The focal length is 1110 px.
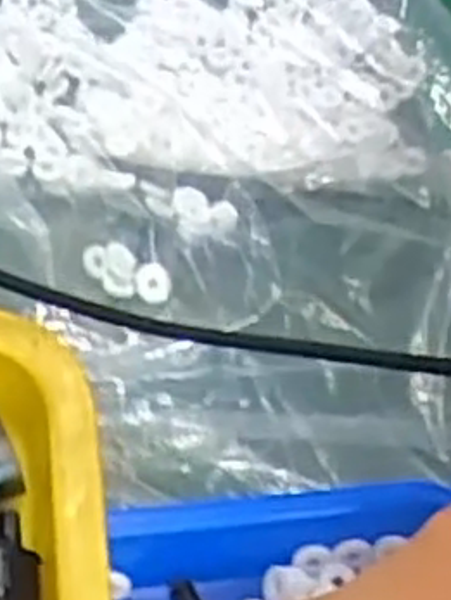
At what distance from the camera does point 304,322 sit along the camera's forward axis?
438 mm

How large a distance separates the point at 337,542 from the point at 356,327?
92mm

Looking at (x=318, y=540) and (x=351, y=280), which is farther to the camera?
(x=351, y=280)

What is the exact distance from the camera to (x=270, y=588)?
38.6cm

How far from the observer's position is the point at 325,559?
0.387 m

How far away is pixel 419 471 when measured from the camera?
0.416 m

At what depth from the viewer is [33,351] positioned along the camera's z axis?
14.15 inches

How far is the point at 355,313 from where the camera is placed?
44.6 centimetres

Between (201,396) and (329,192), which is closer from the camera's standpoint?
(201,396)

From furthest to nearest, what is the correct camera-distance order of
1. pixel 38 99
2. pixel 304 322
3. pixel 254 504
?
1. pixel 38 99
2. pixel 304 322
3. pixel 254 504

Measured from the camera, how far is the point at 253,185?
0.460 meters

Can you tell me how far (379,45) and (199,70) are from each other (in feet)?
0.273

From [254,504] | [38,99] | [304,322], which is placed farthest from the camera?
[38,99]

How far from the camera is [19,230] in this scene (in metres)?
0.435

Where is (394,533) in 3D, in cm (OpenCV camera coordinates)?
(5.7, 7.8, 38.8)

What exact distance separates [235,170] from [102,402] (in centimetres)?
12.0

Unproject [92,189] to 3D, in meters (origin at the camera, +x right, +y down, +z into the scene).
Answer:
(-0.055, -0.046, 0.458)

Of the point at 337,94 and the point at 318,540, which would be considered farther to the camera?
the point at 337,94

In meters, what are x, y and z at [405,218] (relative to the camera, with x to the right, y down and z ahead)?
(0.075, -0.035, 0.473)

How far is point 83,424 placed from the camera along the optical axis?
0.347 m

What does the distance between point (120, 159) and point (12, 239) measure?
6.2 centimetres

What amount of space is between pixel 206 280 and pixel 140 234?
0.034 meters

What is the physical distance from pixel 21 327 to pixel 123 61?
0.563 ft
